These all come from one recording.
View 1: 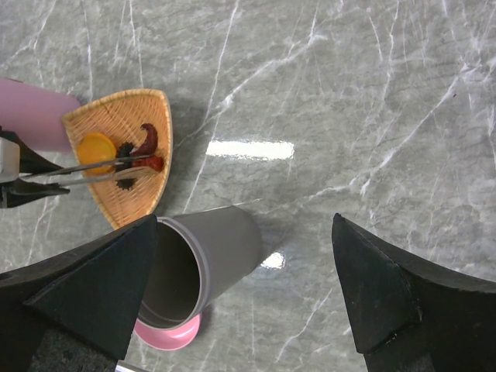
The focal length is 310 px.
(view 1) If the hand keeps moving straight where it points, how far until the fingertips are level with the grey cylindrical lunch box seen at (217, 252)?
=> About 2.2 in along the axis.
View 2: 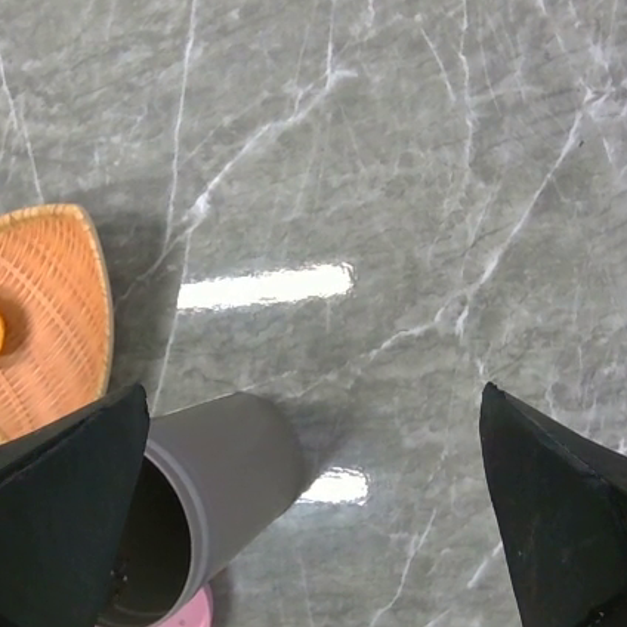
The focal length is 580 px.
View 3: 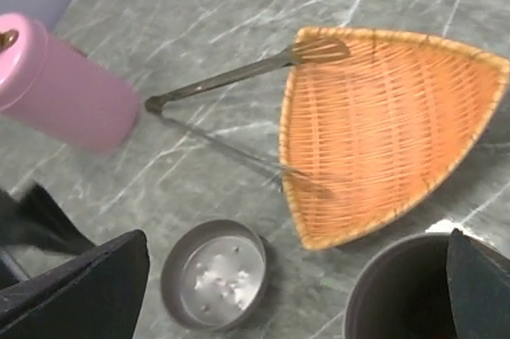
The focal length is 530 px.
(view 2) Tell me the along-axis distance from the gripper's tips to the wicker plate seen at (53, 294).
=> Roughly 9.8 in.
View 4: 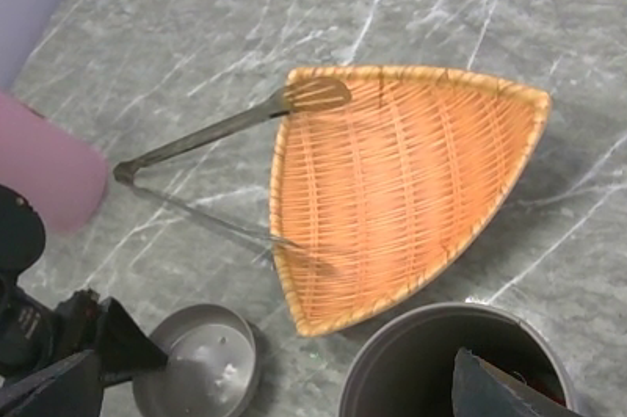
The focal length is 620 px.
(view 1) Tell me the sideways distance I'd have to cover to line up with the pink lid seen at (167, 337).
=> Approximately 5.0 in left.
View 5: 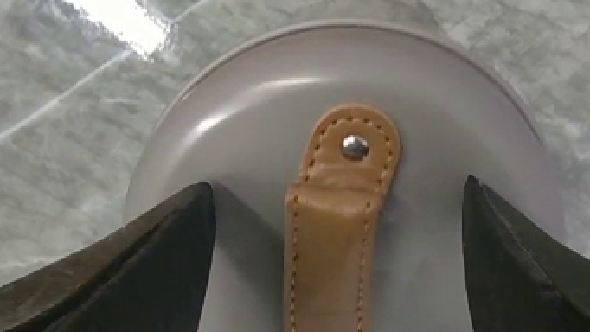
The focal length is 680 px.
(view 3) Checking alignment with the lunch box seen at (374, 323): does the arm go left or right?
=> Right, that's it.
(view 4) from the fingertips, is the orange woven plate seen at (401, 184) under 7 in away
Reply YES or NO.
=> NO.
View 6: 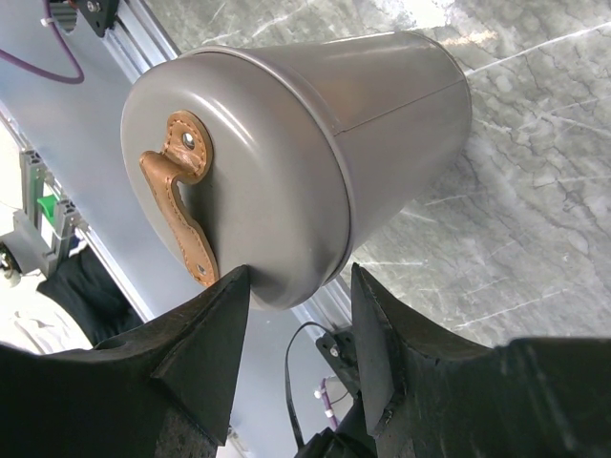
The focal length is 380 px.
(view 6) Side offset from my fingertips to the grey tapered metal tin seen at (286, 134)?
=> Approximately 0.1 in left.
